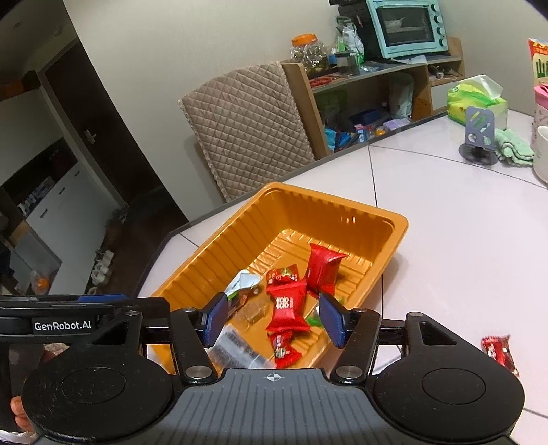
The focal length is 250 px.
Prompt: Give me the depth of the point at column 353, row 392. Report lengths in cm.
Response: Depth: 4.9 centimeters.

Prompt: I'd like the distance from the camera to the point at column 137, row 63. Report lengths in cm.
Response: 84.7 centimeters or so.

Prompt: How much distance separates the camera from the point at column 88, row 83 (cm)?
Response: The depth is 177.6 centimeters.

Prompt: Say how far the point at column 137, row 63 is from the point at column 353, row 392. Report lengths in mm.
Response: The distance is about 1319 millimeters.

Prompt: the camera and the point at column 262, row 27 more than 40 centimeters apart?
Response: Yes

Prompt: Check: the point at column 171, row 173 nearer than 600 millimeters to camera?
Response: No

